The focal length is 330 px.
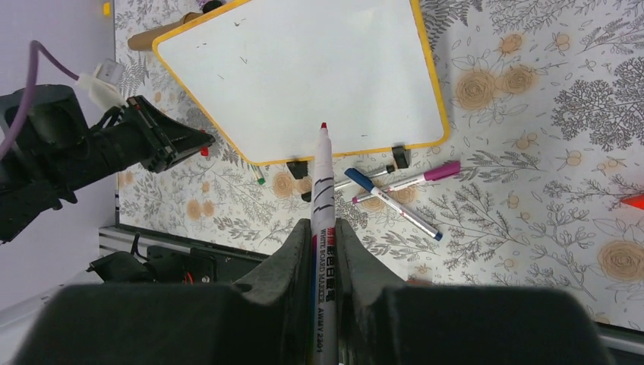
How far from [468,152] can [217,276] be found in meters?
0.464

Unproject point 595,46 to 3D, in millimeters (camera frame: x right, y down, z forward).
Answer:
(259, -134, 311)

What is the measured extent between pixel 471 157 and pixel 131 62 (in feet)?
2.284

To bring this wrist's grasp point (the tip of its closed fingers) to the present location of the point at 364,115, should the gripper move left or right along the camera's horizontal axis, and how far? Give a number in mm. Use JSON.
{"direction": "right", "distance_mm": 44}

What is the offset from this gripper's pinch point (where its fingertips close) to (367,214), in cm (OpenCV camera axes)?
(5.7, 2.0, 29.0)

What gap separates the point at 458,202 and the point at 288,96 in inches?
9.11

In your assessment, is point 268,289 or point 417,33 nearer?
point 268,289

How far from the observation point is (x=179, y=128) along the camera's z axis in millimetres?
485

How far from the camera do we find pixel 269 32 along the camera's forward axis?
0.317 metres

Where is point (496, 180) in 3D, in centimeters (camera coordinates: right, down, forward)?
(18.9, -0.6, 36.0)

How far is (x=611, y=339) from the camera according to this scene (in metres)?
0.316

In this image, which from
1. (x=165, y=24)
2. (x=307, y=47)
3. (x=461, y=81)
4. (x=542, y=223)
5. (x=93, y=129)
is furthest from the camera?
(x=165, y=24)

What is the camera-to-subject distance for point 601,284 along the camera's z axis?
1.045ft

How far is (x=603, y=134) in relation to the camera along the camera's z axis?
1.022 feet

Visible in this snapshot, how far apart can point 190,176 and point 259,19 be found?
1.256ft

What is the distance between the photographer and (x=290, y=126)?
41.5cm

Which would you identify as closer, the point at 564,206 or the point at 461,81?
the point at 564,206

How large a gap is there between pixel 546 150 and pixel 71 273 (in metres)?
0.945

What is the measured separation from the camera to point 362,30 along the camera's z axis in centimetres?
28.8

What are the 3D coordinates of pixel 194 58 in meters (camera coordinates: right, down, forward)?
(-0.149, -0.146, 0.371)

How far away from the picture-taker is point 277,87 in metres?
0.369

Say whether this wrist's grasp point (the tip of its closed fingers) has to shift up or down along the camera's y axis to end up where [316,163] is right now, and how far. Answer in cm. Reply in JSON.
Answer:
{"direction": "up", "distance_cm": 2.9}

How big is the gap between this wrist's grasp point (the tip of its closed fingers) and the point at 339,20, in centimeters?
21.5

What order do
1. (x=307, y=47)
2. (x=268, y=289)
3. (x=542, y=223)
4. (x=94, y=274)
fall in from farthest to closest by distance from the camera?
1. (x=94, y=274)
2. (x=542, y=223)
3. (x=307, y=47)
4. (x=268, y=289)

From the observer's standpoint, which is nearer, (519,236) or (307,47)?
(307,47)

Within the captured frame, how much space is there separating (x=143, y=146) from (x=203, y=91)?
0.383 feet

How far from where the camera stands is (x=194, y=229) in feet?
2.017
